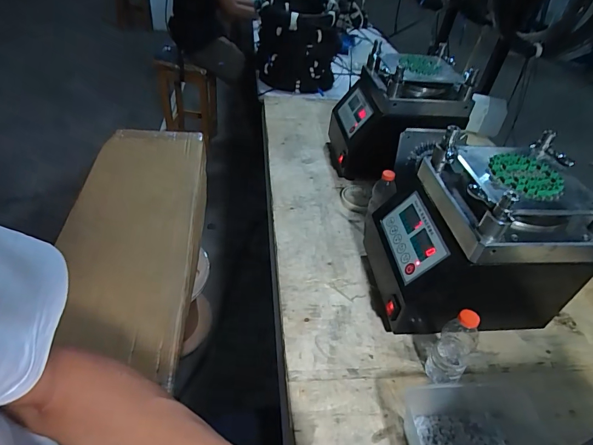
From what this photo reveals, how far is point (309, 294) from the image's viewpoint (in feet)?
2.307

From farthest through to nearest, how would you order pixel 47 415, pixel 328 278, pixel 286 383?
1. pixel 328 278
2. pixel 286 383
3. pixel 47 415

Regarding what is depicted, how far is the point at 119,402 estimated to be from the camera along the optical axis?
1.030ft

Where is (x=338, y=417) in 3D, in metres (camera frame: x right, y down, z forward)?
(0.061, 0.280, 0.537)

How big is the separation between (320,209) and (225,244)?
1.069 m

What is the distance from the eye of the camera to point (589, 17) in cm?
112.8

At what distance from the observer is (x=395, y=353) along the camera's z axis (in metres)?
0.627

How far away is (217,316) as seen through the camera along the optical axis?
1534 millimetres

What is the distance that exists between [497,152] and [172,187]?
87.6 centimetres

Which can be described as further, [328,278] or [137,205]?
[137,205]

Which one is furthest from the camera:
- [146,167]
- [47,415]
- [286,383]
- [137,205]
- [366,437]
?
[146,167]

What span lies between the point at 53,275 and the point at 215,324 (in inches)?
49.12

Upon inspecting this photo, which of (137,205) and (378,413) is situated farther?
(137,205)

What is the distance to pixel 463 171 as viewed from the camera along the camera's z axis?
24.46 inches

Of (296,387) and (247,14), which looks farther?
(247,14)

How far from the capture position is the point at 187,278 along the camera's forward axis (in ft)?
2.933

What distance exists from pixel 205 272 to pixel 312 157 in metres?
0.575

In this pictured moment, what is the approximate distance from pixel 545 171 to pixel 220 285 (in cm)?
131.6

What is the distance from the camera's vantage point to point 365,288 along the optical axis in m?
0.724

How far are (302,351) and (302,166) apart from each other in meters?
0.565

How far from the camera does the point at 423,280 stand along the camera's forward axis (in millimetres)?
566

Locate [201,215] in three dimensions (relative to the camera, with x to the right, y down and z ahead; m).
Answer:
(-0.271, -0.021, 1.067)

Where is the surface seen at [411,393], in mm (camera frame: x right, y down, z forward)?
(159, 237, 517)
